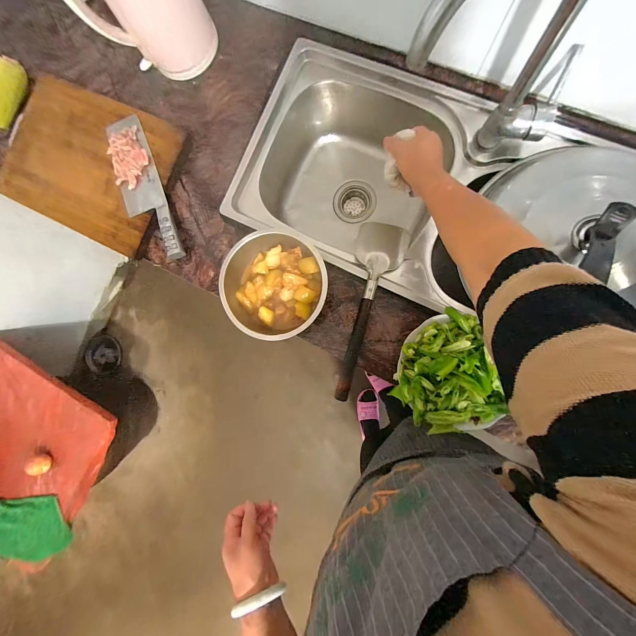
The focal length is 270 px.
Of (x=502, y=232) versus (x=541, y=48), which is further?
(x=541, y=48)

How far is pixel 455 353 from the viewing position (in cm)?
42.7

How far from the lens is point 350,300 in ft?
1.750

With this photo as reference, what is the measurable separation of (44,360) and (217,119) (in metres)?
1.357

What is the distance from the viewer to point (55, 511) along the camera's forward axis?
0.938 metres

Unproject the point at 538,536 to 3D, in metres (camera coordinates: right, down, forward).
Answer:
(0.132, 0.131, 0.163)

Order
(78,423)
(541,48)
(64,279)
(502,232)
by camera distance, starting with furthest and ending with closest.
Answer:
1. (64,279)
2. (78,423)
3. (541,48)
4. (502,232)

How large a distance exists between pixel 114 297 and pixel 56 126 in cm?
102.9

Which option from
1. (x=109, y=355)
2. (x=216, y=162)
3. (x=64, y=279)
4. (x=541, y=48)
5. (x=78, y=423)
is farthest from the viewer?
(x=109, y=355)

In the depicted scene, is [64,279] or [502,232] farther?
[64,279]

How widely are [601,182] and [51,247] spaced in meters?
1.723

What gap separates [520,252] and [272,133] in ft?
1.695

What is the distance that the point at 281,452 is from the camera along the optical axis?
1.345 metres

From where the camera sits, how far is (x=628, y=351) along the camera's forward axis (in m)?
0.170

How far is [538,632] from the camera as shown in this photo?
13.7 centimetres

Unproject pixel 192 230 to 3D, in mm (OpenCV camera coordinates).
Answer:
(-259, -180, 560)

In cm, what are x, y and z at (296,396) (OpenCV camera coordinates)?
(-10.6, 38.8, 134.5)

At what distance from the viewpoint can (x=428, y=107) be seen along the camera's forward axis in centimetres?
52.7

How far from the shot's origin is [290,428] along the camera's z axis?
1.345m

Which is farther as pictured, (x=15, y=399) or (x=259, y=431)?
(x=259, y=431)

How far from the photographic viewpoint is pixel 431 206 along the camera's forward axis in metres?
0.402

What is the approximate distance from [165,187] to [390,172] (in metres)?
0.448

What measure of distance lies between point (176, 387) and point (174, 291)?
1.598 ft
